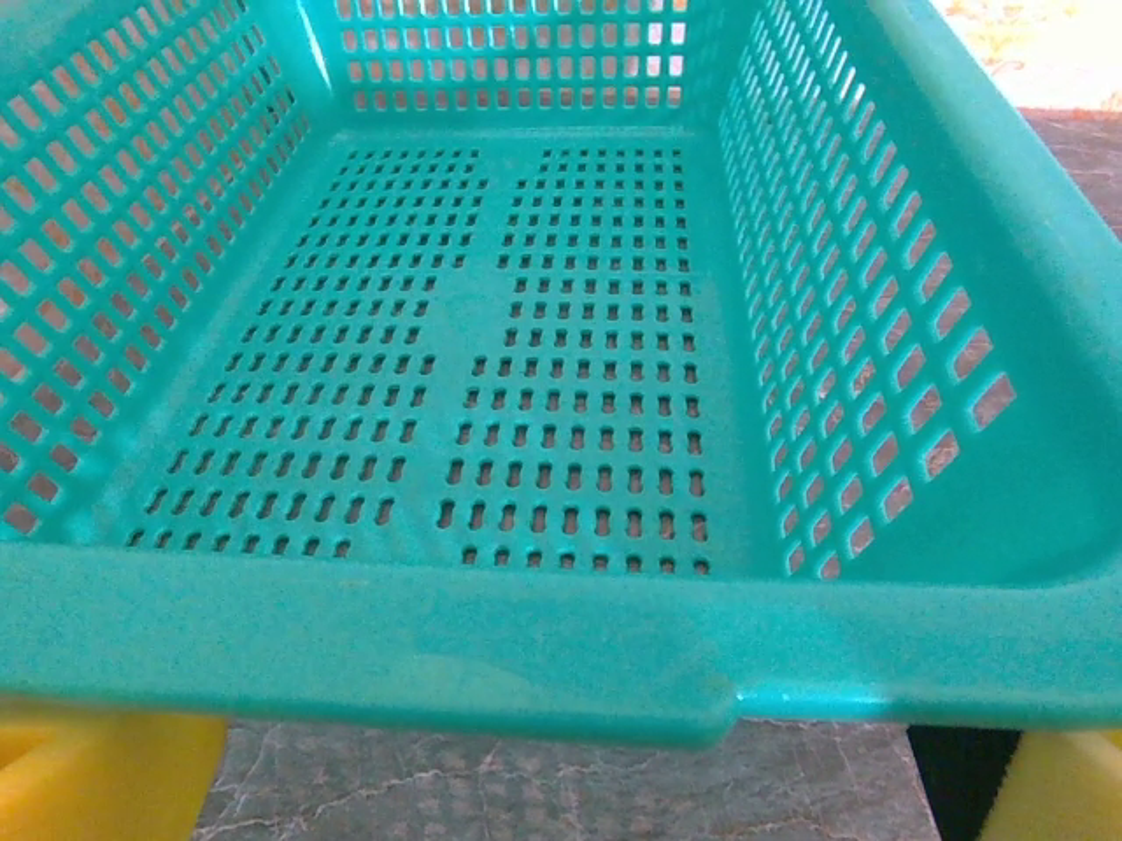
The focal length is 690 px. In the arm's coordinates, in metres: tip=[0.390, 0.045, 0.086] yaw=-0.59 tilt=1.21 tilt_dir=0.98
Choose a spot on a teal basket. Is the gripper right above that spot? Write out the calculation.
Teal basket: pixel (526, 647)
Where the gripper would land: (569, 818)
Error right in the image ≈ -0.002 m
Error up in the image ≈ -0.011 m (measured in the arm's xy plane; from this camera angle, the point appears above the landing spot)
Image right, in the arm's axes = (cos(yaw), sin(yaw)) = (cos(-0.59), sin(-0.59)) = (0.831, -0.556)
Image up, in the arm's axes = (-sin(yaw), cos(yaw)) = (0.556, 0.831)
Move = error right · image right + error up · image up = -0.002 · (0.831, -0.556) + (-0.011) · (0.556, 0.831) = (-0.008, -0.008) m
New position = tip + move = (0.390, 0.045) + (-0.008, -0.008) = (0.382, 0.037) m
Distance to move = √((-0.008)² + (-0.008)²) = 0.011 m
Lined up (within 0.02 m)? 0.011 < 0.02, so yes
